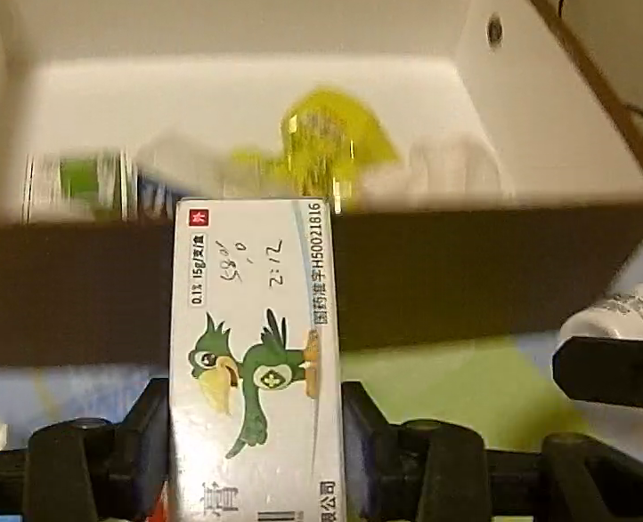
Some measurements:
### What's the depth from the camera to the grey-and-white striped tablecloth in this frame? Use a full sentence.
I don't see the grey-and-white striped tablecloth anywhere in the frame.

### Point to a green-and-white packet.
<74, 192>

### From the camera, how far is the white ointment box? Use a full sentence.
The z-distance from the camera to the white ointment box is 12.9 cm.

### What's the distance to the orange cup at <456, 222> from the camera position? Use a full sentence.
No orange cup in view, so I can't say.

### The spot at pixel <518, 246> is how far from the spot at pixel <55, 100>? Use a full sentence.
The distance separating the spot at pixel <55, 100> and the spot at pixel <518, 246> is roughly 32.4 cm.

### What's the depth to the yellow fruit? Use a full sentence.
I can't tell, because I don't see any yellow fruit.

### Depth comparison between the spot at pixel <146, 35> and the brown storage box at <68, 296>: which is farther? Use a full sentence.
For the spot at pixel <146, 35> versus the brown storage box at <68, 296>, the deeper object is the spot at pixel <146, 35>.

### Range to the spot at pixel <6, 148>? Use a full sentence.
The camera sees the spot at pixel <6, 148> at a depth of 39.1 cm.

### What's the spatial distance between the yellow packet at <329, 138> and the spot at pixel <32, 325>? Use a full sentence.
A straight line from the yellow packet at <329, 138> to the spot at pixel <32, 325> would be 21.7 cm long.

